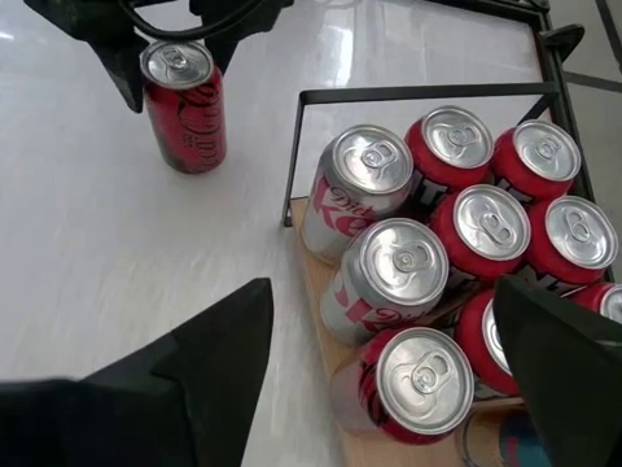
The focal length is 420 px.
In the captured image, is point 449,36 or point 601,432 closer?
point 601,432

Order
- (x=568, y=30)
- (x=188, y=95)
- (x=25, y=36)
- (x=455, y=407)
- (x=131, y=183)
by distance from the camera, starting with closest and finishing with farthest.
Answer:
(x=455, y=407), (x=188, y=95), (x=131, y=183), (x=25, y=36), (x=568, y=30)

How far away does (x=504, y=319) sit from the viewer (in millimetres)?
100

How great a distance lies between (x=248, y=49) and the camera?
1.755 ft

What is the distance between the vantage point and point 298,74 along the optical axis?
528 mm

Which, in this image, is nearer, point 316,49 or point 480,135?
point 480,135

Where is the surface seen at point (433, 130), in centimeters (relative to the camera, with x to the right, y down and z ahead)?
(8.6, -7.3, 29.1)

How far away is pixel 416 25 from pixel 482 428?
54.1 cm

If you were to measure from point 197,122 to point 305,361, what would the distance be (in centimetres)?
23.3

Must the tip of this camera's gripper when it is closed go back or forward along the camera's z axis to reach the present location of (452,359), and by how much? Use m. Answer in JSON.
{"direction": "forward", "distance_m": 0.116}

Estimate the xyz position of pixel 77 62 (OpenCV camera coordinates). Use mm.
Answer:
(-260, -191, 490)

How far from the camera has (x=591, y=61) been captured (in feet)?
6.39

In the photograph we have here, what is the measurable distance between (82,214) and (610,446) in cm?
44.2

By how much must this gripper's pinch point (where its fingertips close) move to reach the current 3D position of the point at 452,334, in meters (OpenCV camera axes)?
(0.071, 0.045, 0.152)

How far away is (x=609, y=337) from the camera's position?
0.07m

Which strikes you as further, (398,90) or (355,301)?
(398,90)

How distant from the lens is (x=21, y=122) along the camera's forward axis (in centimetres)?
44.8

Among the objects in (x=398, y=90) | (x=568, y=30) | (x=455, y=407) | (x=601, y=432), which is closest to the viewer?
(x=601, y=432)

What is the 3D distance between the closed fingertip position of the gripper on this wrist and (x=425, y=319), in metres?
0.17

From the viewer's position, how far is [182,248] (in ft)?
1.36

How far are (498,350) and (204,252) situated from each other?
0.28 m

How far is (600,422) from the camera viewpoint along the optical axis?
0.07m

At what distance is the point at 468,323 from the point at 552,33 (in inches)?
21.32

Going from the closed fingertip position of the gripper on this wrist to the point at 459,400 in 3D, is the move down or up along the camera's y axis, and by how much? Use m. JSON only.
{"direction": "down", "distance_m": 0.069}

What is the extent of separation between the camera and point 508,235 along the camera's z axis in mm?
261

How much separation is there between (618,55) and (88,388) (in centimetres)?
267.5

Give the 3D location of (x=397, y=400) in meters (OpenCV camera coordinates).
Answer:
(0.045, 0.086, 0.213)
